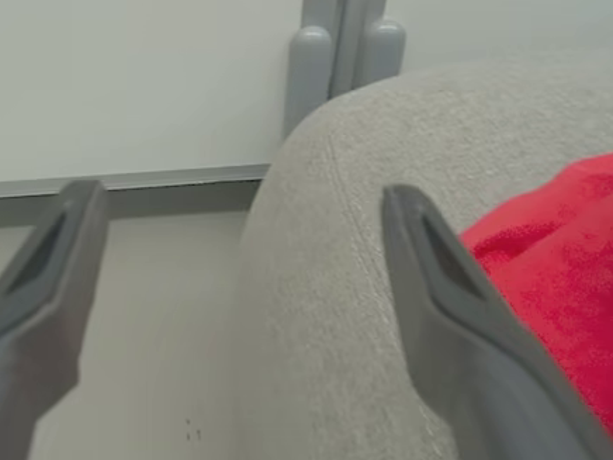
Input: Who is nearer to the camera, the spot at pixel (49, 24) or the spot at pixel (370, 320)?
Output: the spot at pixel (370, 320)
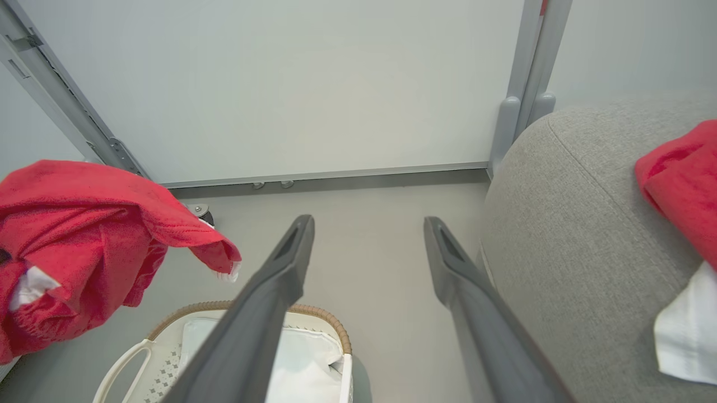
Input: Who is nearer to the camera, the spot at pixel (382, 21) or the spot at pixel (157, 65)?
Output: the spot at pixel (382, 21)
